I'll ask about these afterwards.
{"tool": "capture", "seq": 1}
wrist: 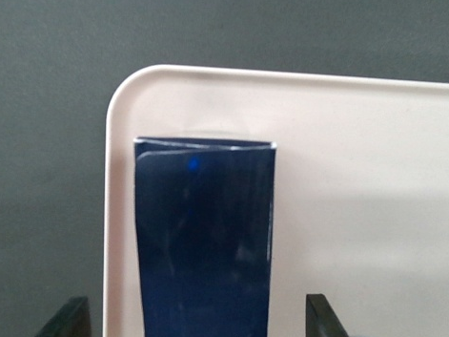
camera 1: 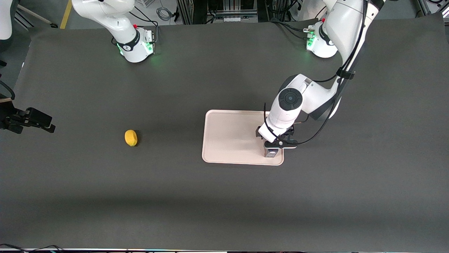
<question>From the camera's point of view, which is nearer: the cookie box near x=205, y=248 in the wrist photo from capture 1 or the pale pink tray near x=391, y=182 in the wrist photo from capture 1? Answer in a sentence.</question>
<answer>Comparing how far the cookie box near x=205, y=248 in the wrist photo from capture 1 and the pale pink tray near x=391, y=182 in the wrist photo from capture 1 are from the camera, the nearer is the cookie box.</answer>
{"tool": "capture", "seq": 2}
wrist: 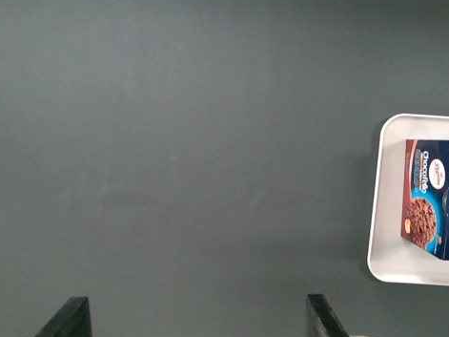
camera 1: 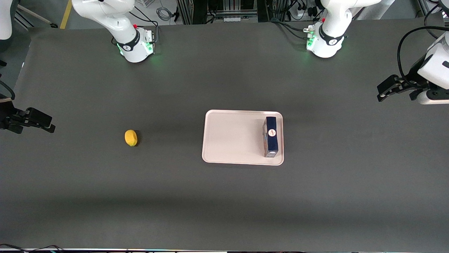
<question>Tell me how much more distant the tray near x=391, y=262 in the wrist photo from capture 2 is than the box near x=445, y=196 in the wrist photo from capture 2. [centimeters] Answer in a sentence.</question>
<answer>The tray near x=391, y=262 in the wrist photo from capture 2 is more remote from the camera than the box near x=445, y=196 in the wrist photo from capture 2 by 12.6 cm.</answer>
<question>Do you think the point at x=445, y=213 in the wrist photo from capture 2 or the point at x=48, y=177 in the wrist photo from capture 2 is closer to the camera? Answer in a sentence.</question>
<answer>Weighing the point at x=445, y=213 in the wrist photo from capture 2 against the point at x=48, y=177 in the wrist photo from capture 2 for camera distance, the nearer is the point at x=445, y=213 in the wrist photo from capture 2.</answer>
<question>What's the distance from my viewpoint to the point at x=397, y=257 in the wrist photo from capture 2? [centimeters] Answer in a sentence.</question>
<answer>Relative to the camera, the point at x=397, y=257 in the wrist photo from capture 2 sits at a depth of 58.9 cm.</answer>
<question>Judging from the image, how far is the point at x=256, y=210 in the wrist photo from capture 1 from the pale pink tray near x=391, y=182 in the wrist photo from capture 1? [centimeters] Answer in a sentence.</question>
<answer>The distance separating the point at x=256, y=210 in the wrist photo from capture 1 and the pale pink tray near x=391, y=182 in the wrist photo from capture 1 is roughly 15.5 cm.</answer>
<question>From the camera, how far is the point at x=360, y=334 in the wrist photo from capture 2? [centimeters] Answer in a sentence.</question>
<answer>The picture puts the point at x=360, y=334 in the wrist photo from capture 2 at a depth of 60.1 cm.</answer>
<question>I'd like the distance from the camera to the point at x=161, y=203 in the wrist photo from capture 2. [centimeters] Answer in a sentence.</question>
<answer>In camera coordinates, the point at x=161, y=203 in the wrist photo from capture 2 has a depth of 58.6 cm.</answer>
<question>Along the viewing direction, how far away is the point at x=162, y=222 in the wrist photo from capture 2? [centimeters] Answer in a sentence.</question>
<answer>The camera is separated from the point at x=162, y=222 in the wrist photo from capture 2 by 58.8 cm.</answer>
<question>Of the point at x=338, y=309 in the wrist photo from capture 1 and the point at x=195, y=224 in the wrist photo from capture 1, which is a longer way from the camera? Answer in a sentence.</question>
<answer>Of the pair the point at x=338, y=309 in the wrist photo from capture 1 and the point at x=195, y=224 in the wrist photo from capture 1, the one farther out is the point at x=338, y=309 in the wrist photo from capture 1.</answer>
